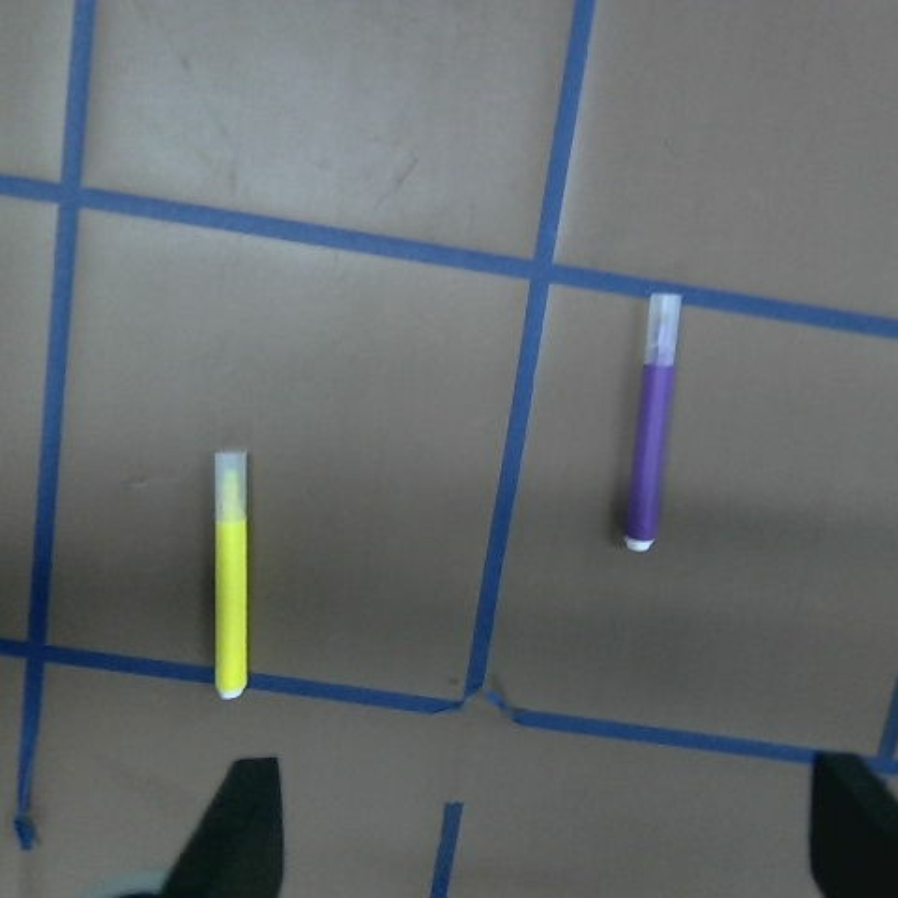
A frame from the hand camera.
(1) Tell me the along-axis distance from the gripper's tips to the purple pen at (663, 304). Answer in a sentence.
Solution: For the fingertips to be even with the purple pen at (663, 304), the arm must advance 28.7 centimeters.
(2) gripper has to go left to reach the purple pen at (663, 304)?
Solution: No
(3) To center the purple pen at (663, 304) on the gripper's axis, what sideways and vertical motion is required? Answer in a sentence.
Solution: In the end effector's frame, pointing the fingers straight at the purple pen at (663, 304) calls for a shift of 7.8 centimeters right and 10.3 centimeters up.
